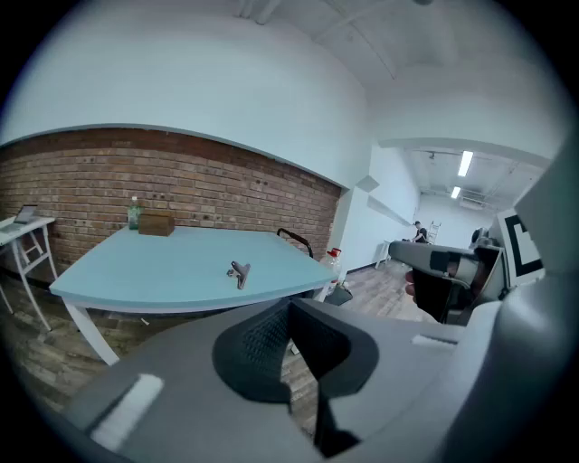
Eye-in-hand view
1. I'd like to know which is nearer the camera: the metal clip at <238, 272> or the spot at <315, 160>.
metal clip at <238, 272>
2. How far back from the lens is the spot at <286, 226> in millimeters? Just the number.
1377
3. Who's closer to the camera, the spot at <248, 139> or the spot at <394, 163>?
spot at <248, 139>
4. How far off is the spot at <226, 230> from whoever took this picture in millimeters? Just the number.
1035
